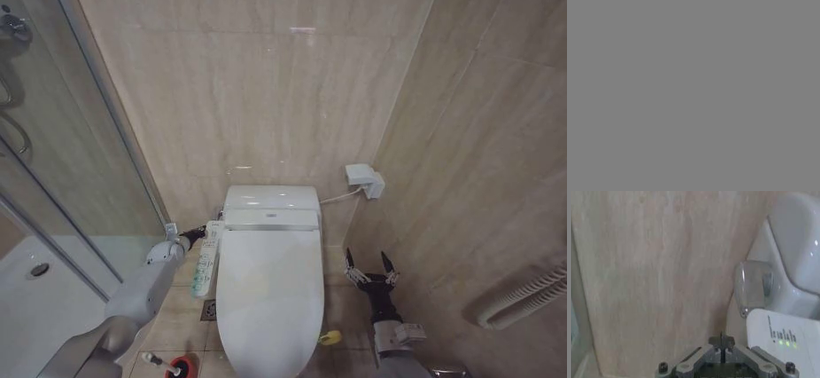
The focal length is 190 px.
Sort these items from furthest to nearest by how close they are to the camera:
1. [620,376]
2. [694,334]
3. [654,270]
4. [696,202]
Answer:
[620,376] > [694,334] > [654,270] > [696,202]

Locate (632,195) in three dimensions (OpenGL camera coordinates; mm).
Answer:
(-120, 128, -376)

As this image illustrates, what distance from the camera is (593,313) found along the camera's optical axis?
54.2cm

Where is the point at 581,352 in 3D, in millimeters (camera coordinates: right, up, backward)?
(-309, -139, -554)

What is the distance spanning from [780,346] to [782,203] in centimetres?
19.3

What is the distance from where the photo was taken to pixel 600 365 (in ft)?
2.163

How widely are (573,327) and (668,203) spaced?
341mm

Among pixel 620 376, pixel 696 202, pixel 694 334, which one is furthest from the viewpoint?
pixel 620 376

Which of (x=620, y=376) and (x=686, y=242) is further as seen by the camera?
(x=620, y=376)

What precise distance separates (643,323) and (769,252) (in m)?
0.386

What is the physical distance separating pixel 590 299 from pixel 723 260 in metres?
0.350

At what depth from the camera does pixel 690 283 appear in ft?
1.535

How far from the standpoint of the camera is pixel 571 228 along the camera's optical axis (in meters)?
0.419

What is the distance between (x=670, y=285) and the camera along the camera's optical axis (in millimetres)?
475

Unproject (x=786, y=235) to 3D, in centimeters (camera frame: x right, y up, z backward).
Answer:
(13.0, 5.2, -25.9)

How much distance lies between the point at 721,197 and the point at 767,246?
120 millimetres

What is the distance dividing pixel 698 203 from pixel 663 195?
2.70 inches

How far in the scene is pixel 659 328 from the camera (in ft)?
1.821

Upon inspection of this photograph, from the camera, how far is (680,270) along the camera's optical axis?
452 millimetres

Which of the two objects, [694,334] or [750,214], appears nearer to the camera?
[750,214]

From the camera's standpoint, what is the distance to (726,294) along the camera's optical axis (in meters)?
0.478

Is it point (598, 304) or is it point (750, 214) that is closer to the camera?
point (750, 214)

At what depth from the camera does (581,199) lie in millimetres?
388
